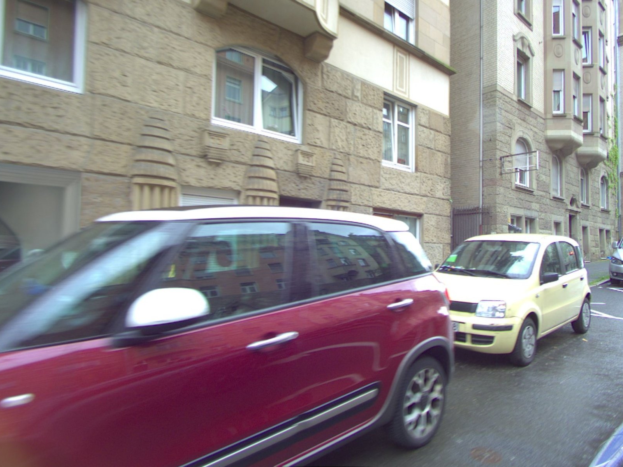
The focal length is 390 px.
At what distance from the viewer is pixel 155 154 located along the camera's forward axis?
19.2ft

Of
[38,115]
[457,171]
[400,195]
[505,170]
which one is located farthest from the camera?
[457,171]

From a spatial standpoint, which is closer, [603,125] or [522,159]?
[522,159]

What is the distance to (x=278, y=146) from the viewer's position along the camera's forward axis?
294 inches

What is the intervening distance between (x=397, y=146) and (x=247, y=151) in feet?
15.0

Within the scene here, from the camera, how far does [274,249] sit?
211 centimetres

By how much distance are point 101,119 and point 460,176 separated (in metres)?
12.2

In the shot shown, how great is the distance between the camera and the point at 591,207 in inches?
753

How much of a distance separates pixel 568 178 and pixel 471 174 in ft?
22.3

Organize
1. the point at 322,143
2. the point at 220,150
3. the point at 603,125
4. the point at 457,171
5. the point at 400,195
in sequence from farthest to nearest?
the point at 603,125
the point at 457,171
the point at 400,195
the point at 322,143
the point at 220,150

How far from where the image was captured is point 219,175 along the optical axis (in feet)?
22.0

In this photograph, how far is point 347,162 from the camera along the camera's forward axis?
8589mm

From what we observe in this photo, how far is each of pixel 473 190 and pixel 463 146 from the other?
168cm

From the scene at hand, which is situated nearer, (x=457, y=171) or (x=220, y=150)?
(x=220, y=150)

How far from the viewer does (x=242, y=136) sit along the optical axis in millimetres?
6973

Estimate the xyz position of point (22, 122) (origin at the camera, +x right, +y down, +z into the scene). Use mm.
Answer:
(-3662, -1356, 5041)

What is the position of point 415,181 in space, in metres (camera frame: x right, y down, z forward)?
(2.74, -1.32, 10.08)

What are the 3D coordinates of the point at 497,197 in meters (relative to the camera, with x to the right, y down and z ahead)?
(6.48, -1.23, 13.21)

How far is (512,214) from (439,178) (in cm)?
510

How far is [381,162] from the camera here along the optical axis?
9279 mm

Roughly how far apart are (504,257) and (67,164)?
716 centimetres

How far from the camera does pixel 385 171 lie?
9.35 m

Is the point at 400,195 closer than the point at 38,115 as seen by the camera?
No
